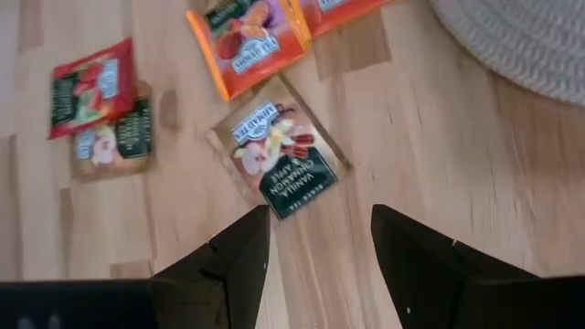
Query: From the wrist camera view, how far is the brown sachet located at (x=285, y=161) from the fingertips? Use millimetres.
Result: 76 millimetres
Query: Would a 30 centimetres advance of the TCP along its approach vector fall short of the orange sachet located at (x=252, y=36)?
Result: no
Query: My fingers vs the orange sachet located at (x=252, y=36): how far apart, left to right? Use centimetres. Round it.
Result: 4 centimetres left
